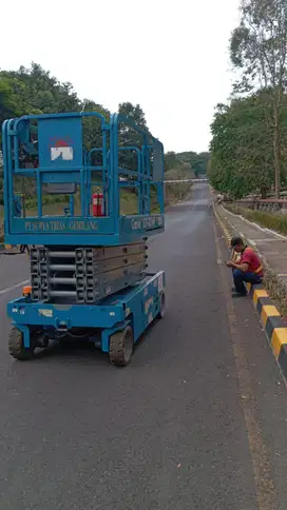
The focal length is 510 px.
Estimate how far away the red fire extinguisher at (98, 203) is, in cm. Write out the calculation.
Endpoints: (98, 192), (97, 216)
True size ≈ 23.9 cm
Size in pixels = √((98 − 97)² + (216 − 192)²) = 24 px
Distance = focal length × true size / size in pixels = 510 × 23.9 / 24 = 507.9 cm
